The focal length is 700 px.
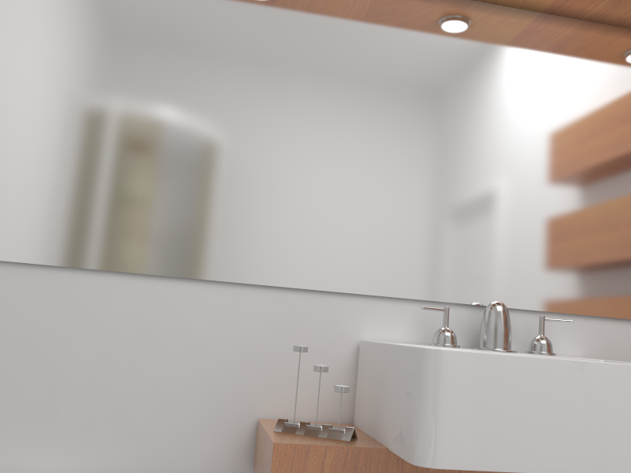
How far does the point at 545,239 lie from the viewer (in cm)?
197

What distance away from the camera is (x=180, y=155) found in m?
1.83

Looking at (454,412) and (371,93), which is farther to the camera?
(371,93)

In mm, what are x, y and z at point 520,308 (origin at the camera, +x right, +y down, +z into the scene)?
(567, 200, 1936)

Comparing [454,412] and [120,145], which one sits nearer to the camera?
[454,412]

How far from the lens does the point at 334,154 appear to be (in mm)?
1898

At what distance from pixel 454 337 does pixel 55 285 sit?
1.00 metres

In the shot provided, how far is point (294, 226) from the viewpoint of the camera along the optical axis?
6.09 ft

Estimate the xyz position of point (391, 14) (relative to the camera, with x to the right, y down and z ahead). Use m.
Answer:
(0.22, -0.63, 1.97)

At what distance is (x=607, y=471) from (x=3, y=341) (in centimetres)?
137

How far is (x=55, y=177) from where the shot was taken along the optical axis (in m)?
1.77

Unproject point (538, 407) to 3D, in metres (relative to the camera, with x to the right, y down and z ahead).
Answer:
(0.43, 0.33, 1.35)

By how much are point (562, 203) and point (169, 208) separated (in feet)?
3.60

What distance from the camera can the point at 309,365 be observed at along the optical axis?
6.00 feet

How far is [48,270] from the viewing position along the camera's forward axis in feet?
5.75

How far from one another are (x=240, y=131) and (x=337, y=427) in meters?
0.80

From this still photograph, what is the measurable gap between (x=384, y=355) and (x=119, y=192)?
778 mm

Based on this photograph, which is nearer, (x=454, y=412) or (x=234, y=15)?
(x=454, y=412)

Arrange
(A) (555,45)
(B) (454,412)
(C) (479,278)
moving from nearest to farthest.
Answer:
(B) (454,412) → (C) (479,278) → (A) (555,45)

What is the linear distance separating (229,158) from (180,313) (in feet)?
1.37

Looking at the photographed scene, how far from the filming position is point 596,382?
137 cm

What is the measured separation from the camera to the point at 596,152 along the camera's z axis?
2.03 metres

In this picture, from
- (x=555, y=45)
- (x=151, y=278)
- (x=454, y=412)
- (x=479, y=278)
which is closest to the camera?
(x=454, y=412)
